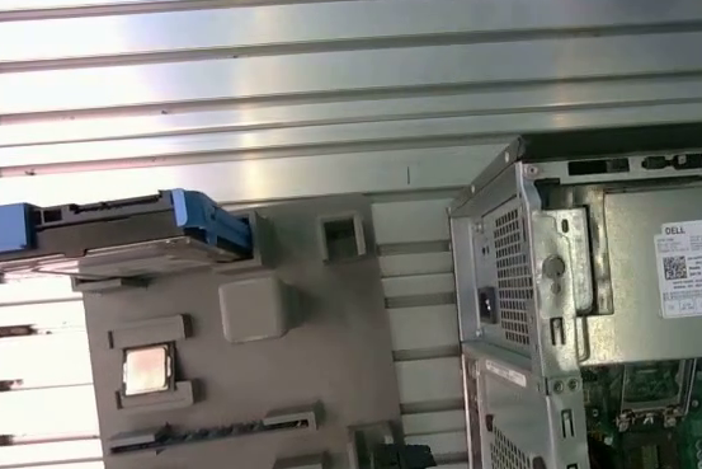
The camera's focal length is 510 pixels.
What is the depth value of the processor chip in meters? 0.355
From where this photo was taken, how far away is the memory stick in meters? 0.354
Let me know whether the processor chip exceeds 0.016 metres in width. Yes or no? yes
